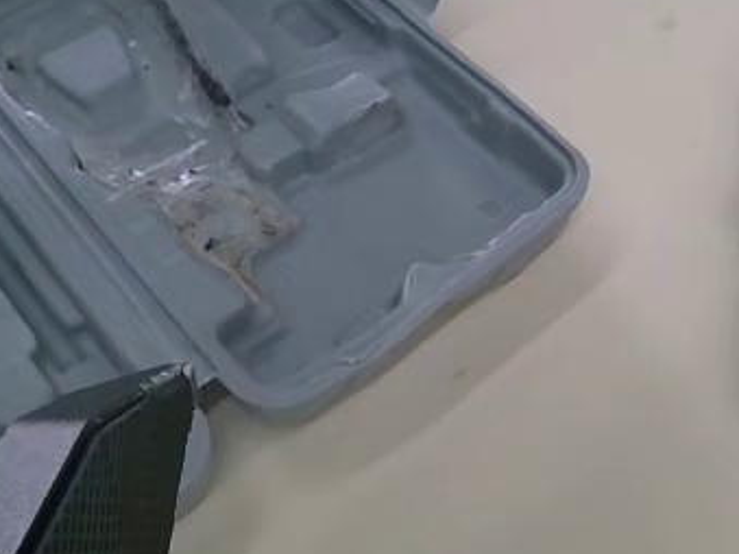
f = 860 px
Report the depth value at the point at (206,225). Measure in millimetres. 252 mm from the camera.
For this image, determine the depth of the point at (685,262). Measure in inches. 9.9 in from the camera.
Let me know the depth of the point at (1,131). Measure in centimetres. I'd estimate 25.8 cm.
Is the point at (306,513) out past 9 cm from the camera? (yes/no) Yes.
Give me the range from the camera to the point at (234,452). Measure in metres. Roughly 0.218 m.
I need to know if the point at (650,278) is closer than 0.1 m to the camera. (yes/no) No.
